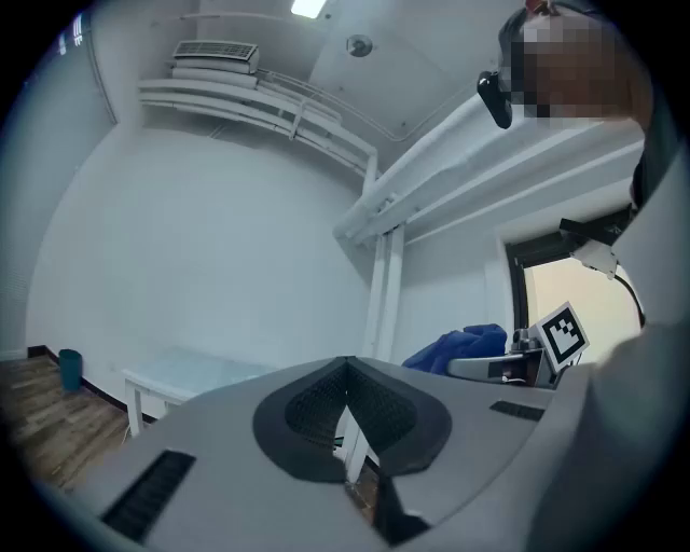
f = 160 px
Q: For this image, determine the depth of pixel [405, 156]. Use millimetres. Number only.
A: 702
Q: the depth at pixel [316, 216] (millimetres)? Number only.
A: 1462
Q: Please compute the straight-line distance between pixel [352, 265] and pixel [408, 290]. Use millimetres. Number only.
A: 592
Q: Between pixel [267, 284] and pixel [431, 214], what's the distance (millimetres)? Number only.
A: 1320
